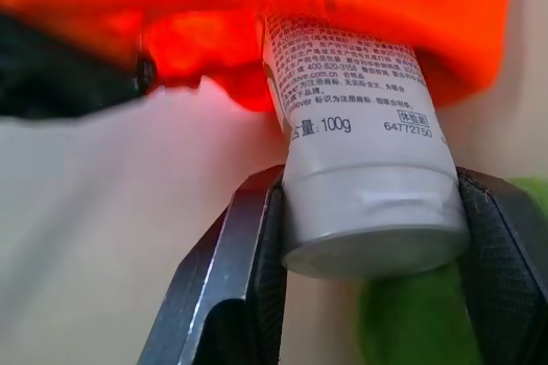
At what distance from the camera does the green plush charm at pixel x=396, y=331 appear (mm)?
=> Around 91mm
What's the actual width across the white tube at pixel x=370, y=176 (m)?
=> Around 0.035m
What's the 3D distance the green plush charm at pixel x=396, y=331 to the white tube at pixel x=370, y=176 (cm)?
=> Around 3.8cm
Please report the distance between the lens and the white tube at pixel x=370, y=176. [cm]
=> Around 7.8cm
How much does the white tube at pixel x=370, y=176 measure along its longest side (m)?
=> Around 0.056m
